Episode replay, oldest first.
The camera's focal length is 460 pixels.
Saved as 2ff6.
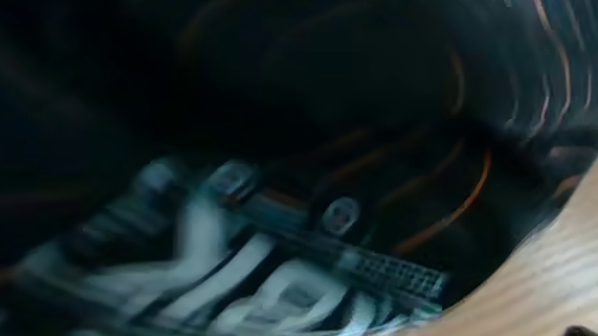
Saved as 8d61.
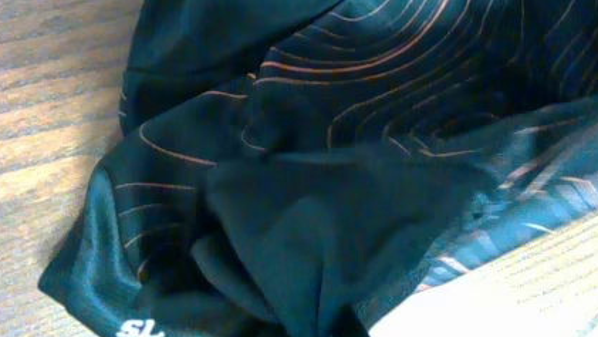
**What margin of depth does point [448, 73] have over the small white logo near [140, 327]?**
0.038m.

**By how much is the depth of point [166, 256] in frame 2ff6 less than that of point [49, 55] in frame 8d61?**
0.131m.

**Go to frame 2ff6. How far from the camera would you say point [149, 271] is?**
0.091m.

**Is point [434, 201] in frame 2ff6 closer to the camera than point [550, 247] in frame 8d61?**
Yes.

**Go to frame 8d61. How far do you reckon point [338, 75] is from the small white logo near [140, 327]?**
0.151m.

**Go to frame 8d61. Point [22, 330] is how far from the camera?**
0.219m.

